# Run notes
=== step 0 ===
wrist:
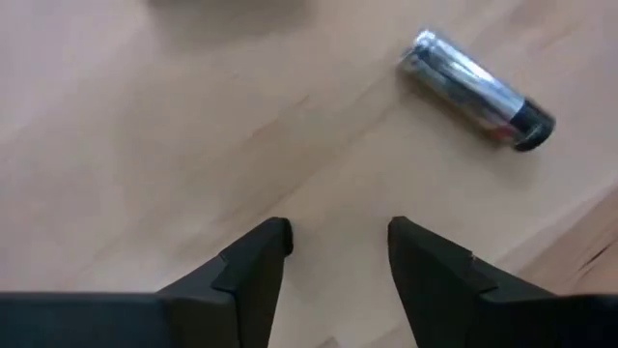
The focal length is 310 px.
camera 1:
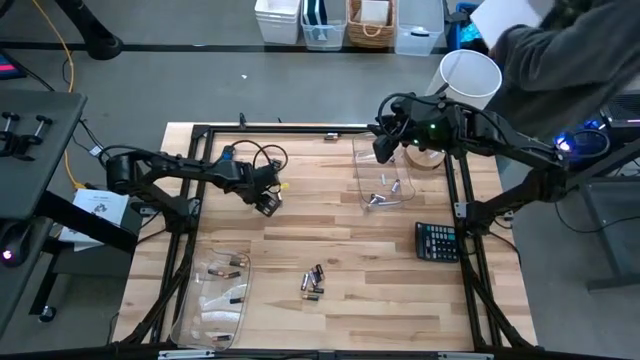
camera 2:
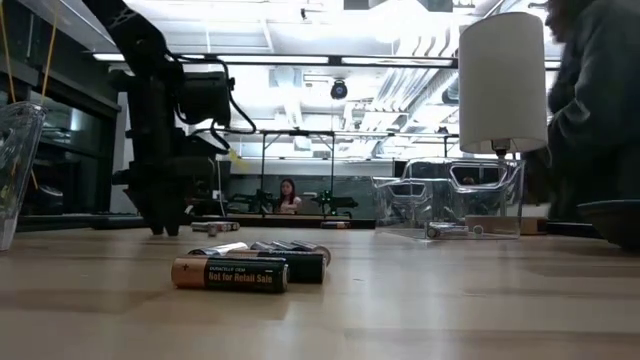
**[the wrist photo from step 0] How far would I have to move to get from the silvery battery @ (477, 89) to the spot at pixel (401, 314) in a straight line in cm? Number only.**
8.4

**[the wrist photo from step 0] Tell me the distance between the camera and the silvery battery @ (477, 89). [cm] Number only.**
9.3

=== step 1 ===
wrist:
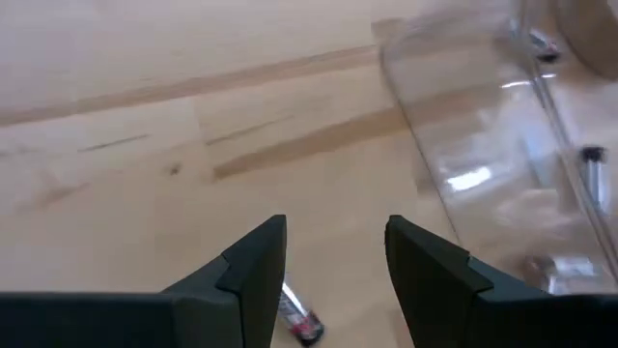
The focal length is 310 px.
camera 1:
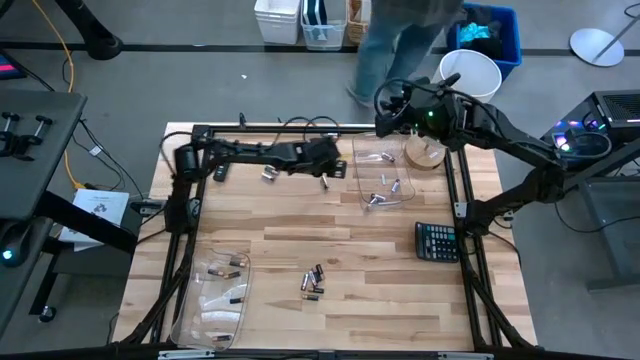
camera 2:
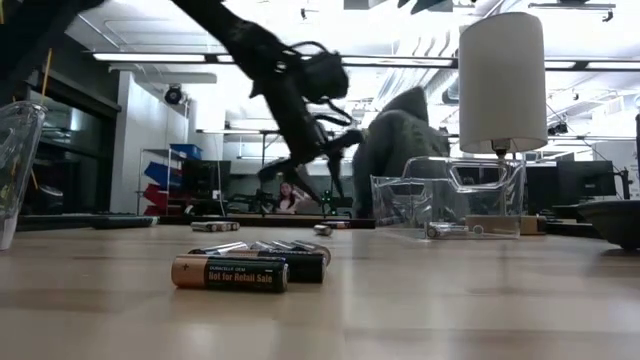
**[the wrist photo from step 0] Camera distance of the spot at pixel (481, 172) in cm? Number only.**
11.0

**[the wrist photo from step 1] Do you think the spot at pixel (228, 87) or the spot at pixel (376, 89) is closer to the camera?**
spot at pixel (228, 87)

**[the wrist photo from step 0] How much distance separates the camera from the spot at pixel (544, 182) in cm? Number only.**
11.1

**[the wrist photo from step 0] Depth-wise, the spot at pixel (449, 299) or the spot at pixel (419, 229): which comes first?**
spot at pixel (449, 299)

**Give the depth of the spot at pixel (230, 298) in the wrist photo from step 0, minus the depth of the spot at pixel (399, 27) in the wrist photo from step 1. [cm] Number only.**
-14.8

